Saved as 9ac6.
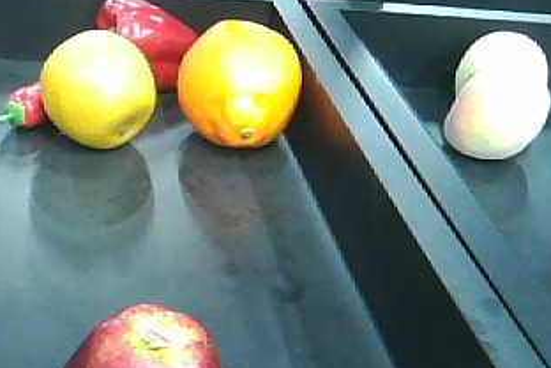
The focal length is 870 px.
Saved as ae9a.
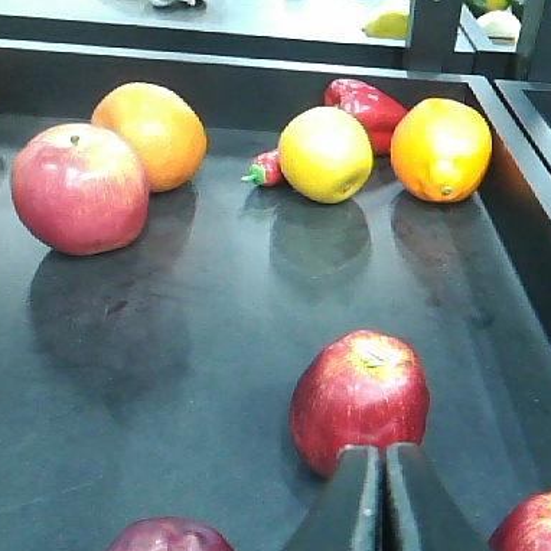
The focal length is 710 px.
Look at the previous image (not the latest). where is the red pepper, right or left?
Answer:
Left
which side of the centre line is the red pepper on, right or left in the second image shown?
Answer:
Right
